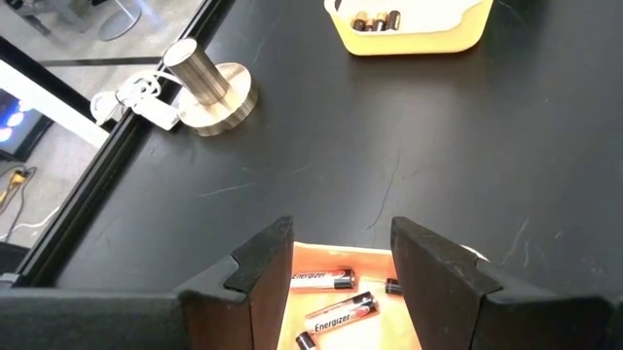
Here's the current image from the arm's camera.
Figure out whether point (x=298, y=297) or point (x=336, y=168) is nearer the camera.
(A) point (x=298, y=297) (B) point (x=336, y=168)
(A) point (x=298, y=297)
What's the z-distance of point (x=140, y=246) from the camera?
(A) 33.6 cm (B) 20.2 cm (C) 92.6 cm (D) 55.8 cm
(A) 33.6 cm
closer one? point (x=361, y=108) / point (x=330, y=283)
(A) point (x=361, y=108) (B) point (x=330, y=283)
(B) point (x=330, y=283)
